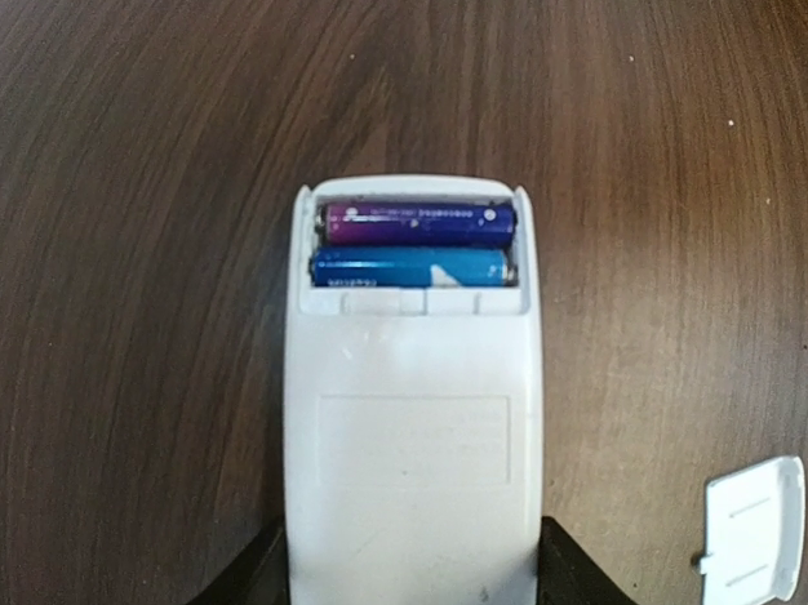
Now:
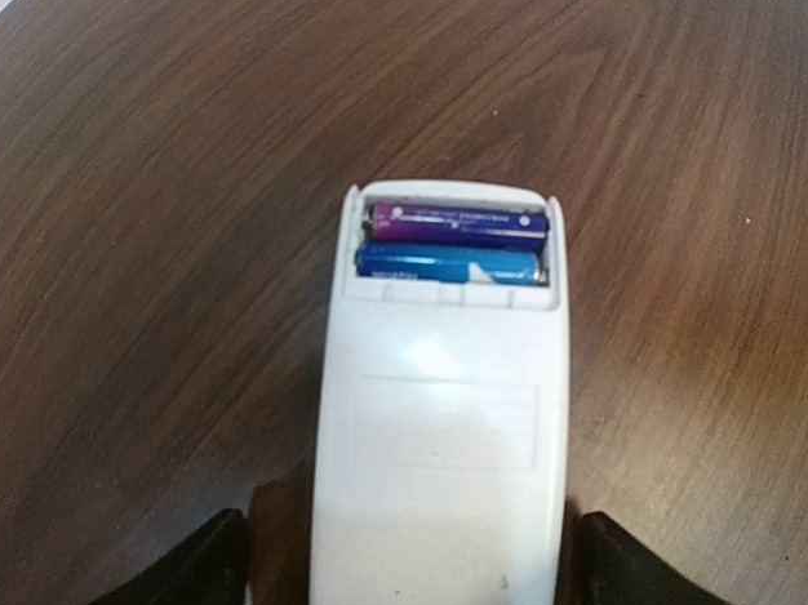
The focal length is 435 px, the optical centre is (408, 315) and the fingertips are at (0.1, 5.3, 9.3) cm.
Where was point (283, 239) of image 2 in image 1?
[204, 259]
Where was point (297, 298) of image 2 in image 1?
[241, 309]
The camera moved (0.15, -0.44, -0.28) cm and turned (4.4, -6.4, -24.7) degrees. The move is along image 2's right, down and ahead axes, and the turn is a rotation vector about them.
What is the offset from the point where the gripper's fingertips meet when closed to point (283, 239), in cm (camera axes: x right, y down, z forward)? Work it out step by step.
Same point in image 1: (204, 259)
Lens distortion: too large to triangulate
Depth ~ 11.7 cm
Right of the camera = (x - centre x) * depth / focal length = (283 - 408) * 11.7 / 435 = -3.4 cm
Down from the camera = (y - centre y) * depth / focal length = (239 - 315) * 11.7 / 435 = -2.0 cm
Offset = (right, down, depth) - fingertips = (-3.4, -2.0, 11.7) - (0.1, 5.3, 9.3) = (-3.5, -7.3, 2.4) cm
Between the fingers? no
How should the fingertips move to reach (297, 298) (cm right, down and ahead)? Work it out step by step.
Same point in image 1: (241, 309)
Lens distortion: too large to triangulate
Depth ~ 11.3 cm
Right of the camera = (x - centre x) * depth / focal length = (297 - 408) * 11.3 / 435 = -2.9 cm
Down from the camera = (y - centre y) * depth / focal length = (298 - 315) * 11.3 / 435 = -0.4 cm
Offset = (right, down, depth) - fingertips = (-2.9, -0.4, 11.3) - (0.1, 5.3, 9.3) = (-3.0, -5.7, 2.0) cm
Between the fingers? no
